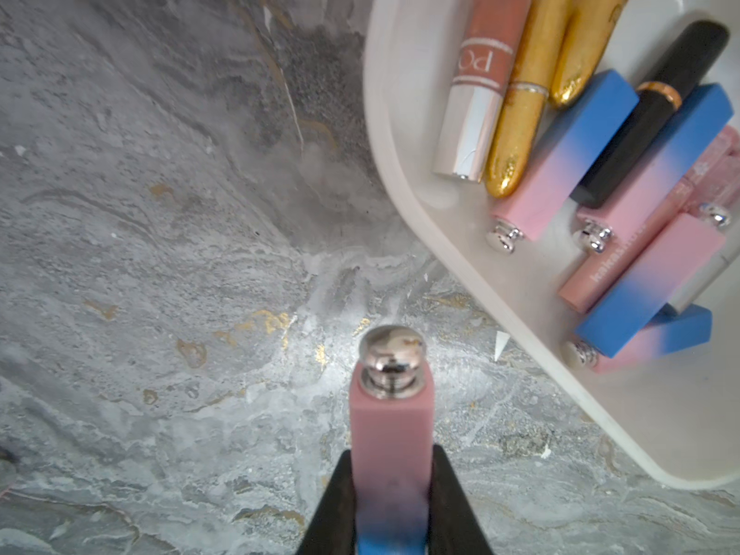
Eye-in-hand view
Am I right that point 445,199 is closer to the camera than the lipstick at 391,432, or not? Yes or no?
no
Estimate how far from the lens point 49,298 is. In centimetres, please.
15.2 centimetres
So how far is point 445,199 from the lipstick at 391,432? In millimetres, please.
110 millimetres
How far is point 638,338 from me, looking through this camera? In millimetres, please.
158 millimetres
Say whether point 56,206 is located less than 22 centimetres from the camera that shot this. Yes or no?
yes
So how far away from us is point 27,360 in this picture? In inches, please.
6.3 inches
